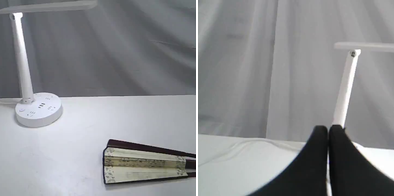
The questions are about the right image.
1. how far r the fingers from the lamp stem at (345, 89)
447 mm
